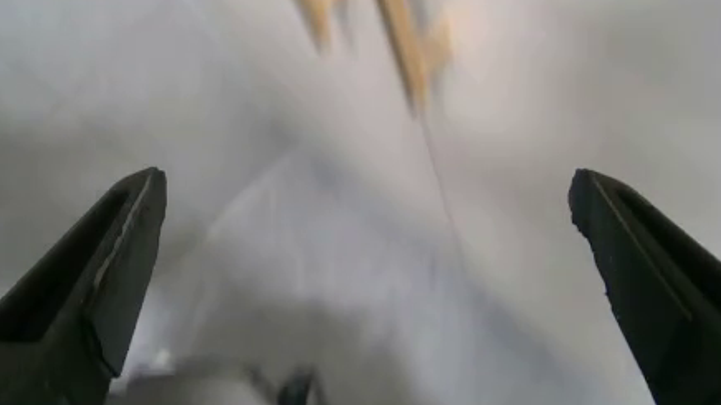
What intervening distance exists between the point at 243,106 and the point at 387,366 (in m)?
0.454

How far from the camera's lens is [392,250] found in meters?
0.855

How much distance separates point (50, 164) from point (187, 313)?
34.8 centimetres

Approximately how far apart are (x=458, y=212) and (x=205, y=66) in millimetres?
439

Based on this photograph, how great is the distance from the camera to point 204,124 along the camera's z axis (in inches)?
32.44

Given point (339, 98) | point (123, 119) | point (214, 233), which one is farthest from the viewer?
point (214, 233)

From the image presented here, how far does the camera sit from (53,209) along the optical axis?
737 mm

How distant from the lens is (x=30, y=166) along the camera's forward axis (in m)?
0.673

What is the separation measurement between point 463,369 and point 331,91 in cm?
43.6

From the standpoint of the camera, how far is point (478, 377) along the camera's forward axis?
2.423ft

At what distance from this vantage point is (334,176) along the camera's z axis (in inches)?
37.39

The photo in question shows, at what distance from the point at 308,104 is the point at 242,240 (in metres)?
0.372

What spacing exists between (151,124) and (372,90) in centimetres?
44.6

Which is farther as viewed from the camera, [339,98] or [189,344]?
[189,344]

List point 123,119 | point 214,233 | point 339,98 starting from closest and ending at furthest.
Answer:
point 339,98 → point 123,119 → point 214,233

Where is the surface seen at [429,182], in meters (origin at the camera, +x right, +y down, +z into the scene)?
(0.065, -0.019, 0.526)

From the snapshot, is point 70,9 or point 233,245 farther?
point 233,245

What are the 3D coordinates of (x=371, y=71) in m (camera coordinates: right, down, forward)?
(0.007, -0.099, 0.409)

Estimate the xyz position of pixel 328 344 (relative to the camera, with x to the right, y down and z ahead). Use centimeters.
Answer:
(-5.0, 21.4, 81.8)

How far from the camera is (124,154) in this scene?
0.758 metres

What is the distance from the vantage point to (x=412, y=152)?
1.602ft

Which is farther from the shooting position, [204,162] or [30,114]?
[204,162]

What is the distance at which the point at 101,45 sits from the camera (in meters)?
0.636
